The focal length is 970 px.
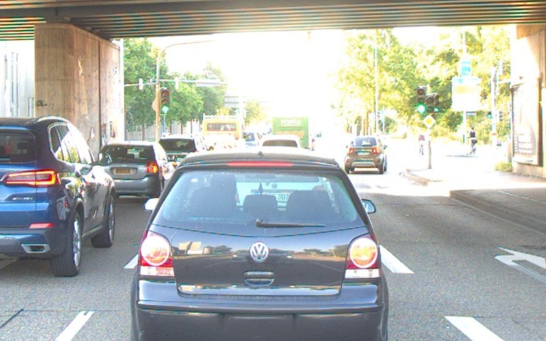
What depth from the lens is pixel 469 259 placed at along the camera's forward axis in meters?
12.9

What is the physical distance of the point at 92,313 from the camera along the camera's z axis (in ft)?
28.0

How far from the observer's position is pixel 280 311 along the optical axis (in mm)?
5485

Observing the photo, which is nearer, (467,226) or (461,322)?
(461,322)

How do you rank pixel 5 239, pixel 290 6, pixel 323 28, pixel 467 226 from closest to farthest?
pixel 5 239 → pixel 467 226 → pixel 290 6 → pixel 323 28

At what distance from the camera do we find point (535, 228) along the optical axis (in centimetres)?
1752

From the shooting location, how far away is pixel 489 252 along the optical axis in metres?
13.7

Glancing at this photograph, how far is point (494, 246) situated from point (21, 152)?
7.59m

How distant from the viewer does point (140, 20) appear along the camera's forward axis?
31505 mm

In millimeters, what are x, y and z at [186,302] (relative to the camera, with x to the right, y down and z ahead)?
(-497, 721, 5560)

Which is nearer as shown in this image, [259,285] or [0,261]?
[259,285]

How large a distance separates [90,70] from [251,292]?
2732cm

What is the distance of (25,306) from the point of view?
9.00 m

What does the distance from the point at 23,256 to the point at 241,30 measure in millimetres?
25935

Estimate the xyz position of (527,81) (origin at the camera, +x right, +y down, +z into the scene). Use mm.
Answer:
(8710, -2918, 33329)

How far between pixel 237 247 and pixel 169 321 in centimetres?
56

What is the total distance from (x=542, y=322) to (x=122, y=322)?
3.63 meters

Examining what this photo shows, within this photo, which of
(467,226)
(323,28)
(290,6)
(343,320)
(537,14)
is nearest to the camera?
(343,320)

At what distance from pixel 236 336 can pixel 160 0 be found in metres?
22.0

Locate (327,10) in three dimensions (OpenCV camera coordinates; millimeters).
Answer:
(1663, -4694, 29571)

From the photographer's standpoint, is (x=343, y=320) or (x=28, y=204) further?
(x=28, y=204)

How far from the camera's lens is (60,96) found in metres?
29.3

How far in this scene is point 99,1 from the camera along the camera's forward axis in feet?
88.0
